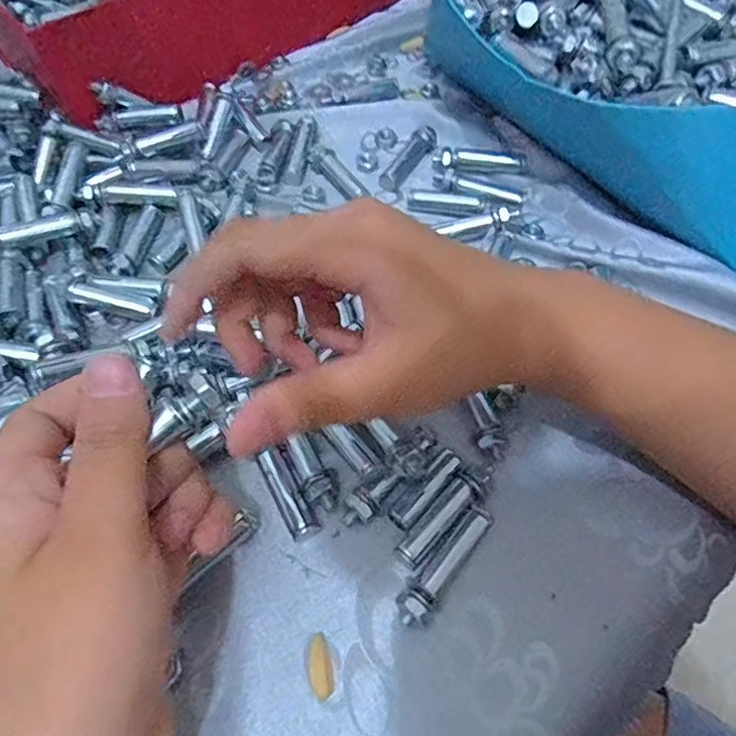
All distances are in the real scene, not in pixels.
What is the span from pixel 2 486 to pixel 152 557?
4.6 centimetres

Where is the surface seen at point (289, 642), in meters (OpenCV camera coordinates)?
(-0.030, 0.105, 0.222)

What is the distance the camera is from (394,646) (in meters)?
0.219

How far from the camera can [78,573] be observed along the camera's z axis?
14.3 centimetres

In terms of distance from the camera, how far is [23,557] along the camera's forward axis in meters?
0.145

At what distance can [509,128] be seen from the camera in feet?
1.231

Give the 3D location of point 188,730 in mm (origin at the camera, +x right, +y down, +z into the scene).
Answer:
(-65, 130, 208)

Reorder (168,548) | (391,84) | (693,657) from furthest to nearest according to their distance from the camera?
1. (693,657)
2. (391,84)
3. (168,548)

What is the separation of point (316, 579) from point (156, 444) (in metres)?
0.094

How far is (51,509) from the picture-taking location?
0.520 ft

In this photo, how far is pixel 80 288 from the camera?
295 mm

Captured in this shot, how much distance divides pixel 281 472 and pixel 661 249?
0.754 ft

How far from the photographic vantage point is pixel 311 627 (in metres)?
0.224

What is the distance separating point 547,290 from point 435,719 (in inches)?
6.18

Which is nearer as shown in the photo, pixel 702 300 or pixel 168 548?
pixel 168 548

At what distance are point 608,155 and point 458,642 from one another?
0.257 meters

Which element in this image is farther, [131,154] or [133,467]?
[131,154]

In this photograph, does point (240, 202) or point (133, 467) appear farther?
point (240, 202)

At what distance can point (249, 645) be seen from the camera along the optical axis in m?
0.223

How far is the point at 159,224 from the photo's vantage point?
1.112 feet

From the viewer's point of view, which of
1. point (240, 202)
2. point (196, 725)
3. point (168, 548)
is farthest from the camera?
point (240, 202)

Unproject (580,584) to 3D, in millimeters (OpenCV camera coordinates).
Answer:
(84, 86, 230)
